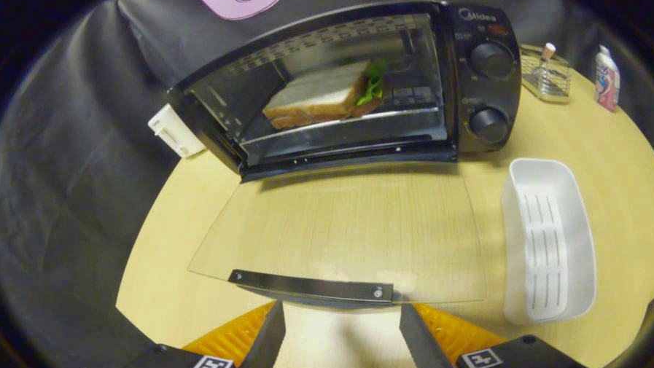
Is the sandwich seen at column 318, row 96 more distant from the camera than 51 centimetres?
Nope
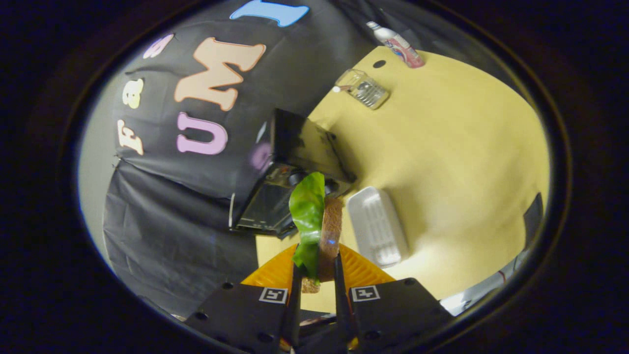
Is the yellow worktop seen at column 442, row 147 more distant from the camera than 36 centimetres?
Nope
